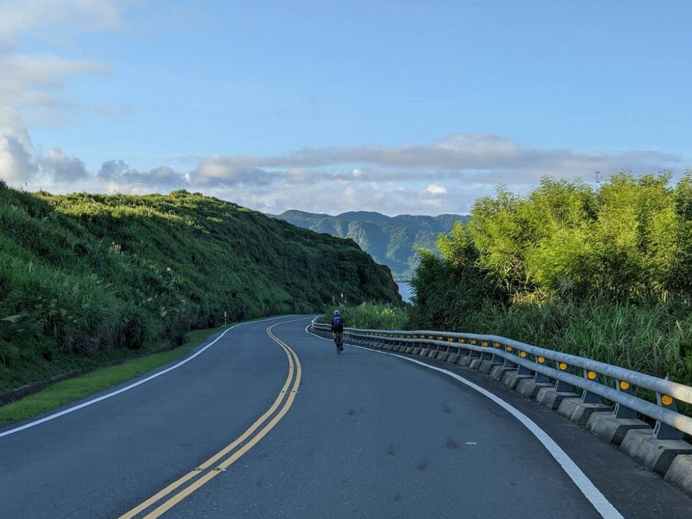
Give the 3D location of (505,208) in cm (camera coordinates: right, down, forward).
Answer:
(717, -231, 2988)

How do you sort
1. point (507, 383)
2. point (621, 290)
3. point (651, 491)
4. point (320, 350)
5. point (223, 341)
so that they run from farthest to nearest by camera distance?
point (223, 341), point (320, 350), point (621, 290), point (507, 383), point (651, 491)

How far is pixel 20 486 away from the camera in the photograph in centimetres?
661

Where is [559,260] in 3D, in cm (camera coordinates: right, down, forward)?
(702, 5, 2185)

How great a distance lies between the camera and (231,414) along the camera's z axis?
1083cm

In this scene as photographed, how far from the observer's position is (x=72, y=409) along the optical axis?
11.9 meters

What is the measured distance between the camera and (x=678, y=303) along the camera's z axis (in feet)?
58.7

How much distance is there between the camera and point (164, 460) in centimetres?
758

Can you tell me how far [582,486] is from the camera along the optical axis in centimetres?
615

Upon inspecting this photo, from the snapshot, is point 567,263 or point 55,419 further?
point 567,263

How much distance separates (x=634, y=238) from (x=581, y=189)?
6882 mm

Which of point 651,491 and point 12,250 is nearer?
point 651,491

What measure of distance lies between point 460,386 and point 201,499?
871cm

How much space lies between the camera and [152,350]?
27775mm

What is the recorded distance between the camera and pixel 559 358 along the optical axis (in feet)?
33.9

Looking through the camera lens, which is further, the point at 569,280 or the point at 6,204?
the point at 6,204

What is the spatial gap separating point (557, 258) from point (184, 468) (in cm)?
1726

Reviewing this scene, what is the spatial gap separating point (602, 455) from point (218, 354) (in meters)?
20.6

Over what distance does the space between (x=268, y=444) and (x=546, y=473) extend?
3.42 m

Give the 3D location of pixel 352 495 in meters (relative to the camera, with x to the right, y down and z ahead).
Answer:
(0.06, 2.16, 6.05)

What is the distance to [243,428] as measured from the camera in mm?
9526

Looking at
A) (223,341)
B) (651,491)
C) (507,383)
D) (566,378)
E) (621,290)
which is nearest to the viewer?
(651,491)

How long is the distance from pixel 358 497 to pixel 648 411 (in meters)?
3.33
